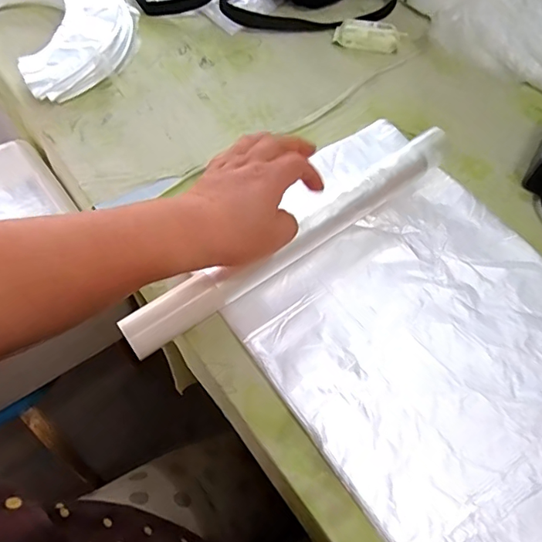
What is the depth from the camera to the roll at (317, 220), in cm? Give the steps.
Opposite edges: (121, 335), (436, 127)
Physical span across the line of sight ≈ 38.1 cm
Apparent span = √((436 - 121)² + (335 - 127)²) = 377 px
Focal length ≈ 490 px
Depth = focal length · physical span / apparent span = 490 · 38.1 / 377 = 49.5 cm
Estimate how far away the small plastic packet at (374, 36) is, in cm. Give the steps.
Opposite edges: (337, 27), (405, 36)
Physical span across the line of sight ≈ 9.9 cm
Apparent span = √((405 - 337)² + (36 - 27)²) = 69 px
Depth = focal length · physical span / apparent span = 490 · 9.9 / 69 = 70.3 cm
